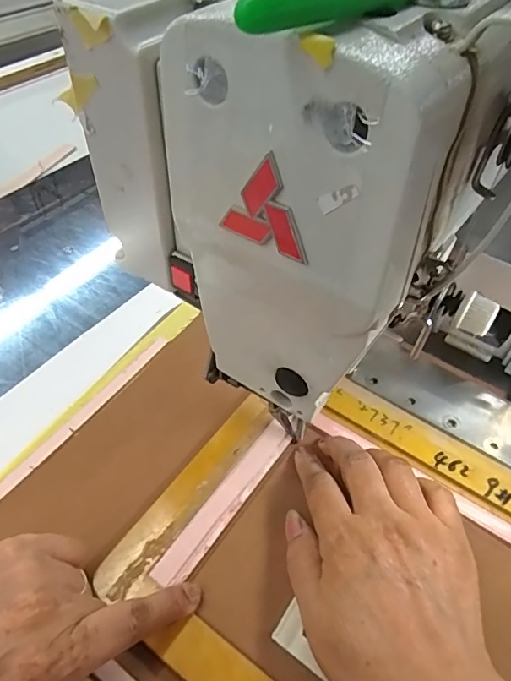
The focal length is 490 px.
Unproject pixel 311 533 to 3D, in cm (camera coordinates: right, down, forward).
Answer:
(3.2, 11.2, 28.4)

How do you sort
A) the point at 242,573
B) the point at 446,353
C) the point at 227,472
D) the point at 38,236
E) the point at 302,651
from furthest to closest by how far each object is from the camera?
the point at 38,236, the point at 446,353, the point at 227,472, the point at 242,573, the point at 302,651

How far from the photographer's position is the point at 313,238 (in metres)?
0.17

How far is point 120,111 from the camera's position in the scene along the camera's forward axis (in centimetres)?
19.8

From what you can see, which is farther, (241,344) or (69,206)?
(69,206)

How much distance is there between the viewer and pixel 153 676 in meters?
0.25

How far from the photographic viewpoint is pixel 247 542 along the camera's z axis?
296 mm

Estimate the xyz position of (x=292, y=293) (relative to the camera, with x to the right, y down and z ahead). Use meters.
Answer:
(0.014, -0.018, 0.189)

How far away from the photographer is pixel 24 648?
8.09 inches

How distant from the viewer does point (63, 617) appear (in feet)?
0.72

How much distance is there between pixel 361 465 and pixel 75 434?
0.631ft

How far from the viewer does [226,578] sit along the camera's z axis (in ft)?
0.93

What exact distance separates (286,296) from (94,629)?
17.2 centimetres

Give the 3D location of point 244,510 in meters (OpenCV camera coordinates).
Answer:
(-0.007, 0.106, 0.307)

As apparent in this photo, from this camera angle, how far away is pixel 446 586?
0.793 ft

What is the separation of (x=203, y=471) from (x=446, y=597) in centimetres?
15.6

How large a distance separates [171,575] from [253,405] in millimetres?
122

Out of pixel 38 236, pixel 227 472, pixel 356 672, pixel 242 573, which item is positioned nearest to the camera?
pixel 356 672

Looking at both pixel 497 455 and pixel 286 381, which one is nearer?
pixel 286 381

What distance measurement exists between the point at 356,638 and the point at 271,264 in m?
0.18

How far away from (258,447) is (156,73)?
23.1 centimetres

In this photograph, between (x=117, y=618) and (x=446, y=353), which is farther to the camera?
(x=446, y=353)

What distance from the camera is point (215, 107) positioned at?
163mm
